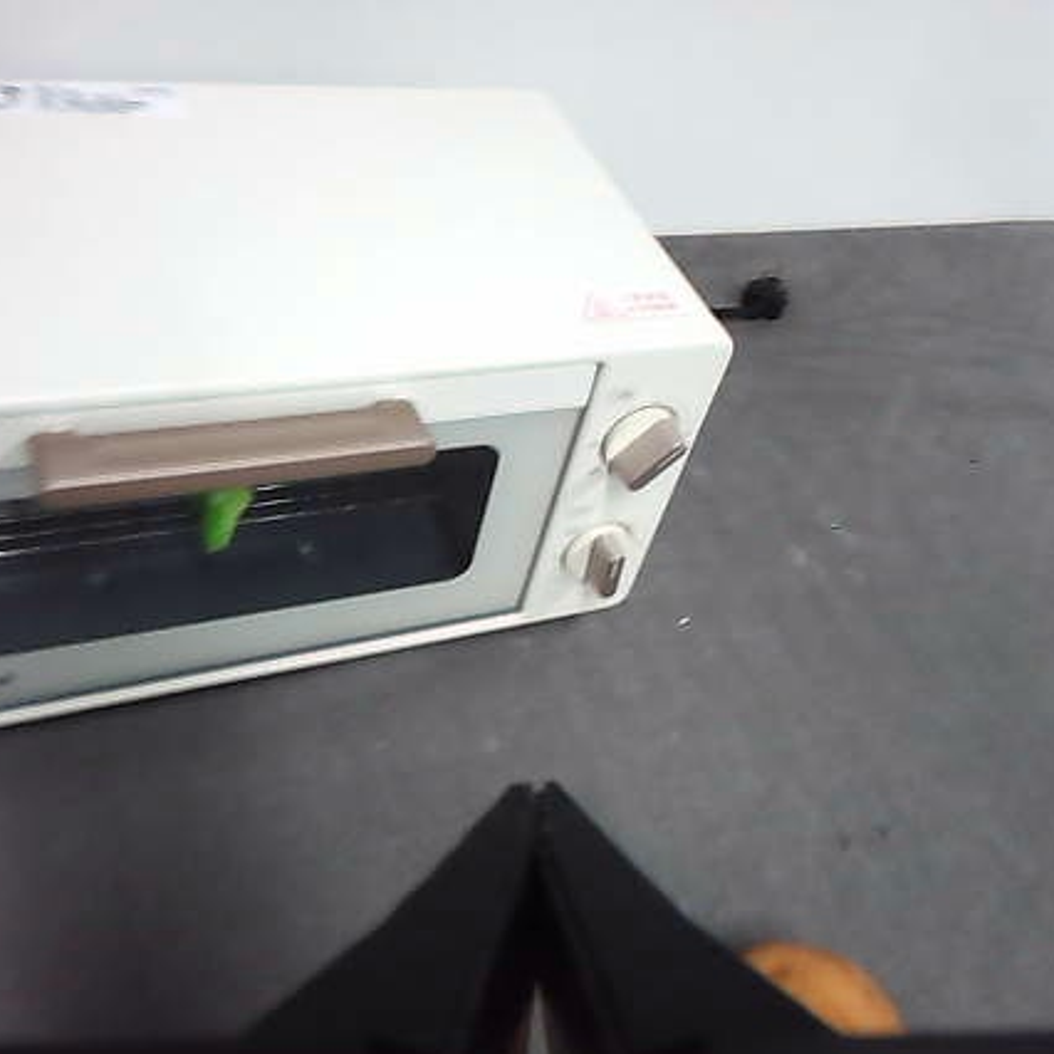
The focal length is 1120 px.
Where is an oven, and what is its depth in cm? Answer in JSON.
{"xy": [216, 248], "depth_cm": 43.7}
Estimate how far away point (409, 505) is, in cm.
51.8
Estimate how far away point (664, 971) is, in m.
0.09
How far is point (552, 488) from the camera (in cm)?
50.8
